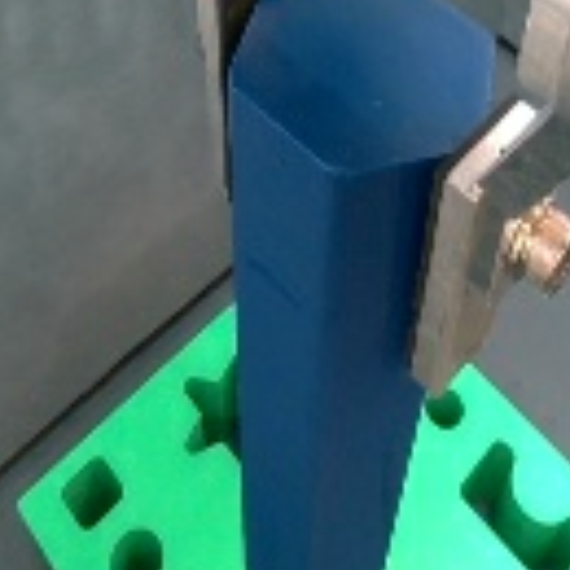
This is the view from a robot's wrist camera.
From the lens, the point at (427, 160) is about 12.5 centimetres away.
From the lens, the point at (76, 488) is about 36.4 centimetres away.
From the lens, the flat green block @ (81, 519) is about 37.4 centimetres away.
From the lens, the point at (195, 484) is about 35.5 centimetres away.
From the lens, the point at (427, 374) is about 14.5 centimetres away.
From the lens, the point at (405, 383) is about 16.2 centimetres away.
